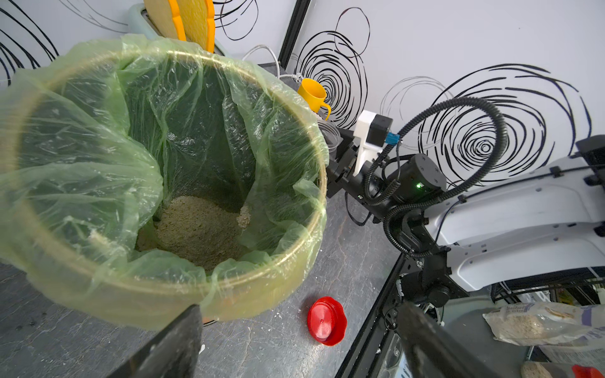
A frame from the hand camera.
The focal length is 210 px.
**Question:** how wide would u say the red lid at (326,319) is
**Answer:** Approximately 0.075 m.

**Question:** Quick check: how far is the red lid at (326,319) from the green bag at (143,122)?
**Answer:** Approximately 0.411 m.

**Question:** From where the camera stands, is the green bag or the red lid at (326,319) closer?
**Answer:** The green bag.

